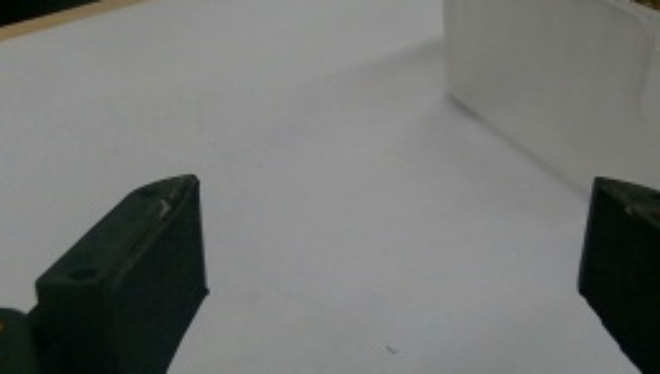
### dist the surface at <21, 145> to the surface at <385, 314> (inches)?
9.0 inches

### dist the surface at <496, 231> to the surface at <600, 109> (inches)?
2.6 inches

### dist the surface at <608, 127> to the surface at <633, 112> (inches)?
0.6 inches

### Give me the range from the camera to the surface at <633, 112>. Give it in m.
0.206 meters

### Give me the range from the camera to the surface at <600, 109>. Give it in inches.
8.6 inches

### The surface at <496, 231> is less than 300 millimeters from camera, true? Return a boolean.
true

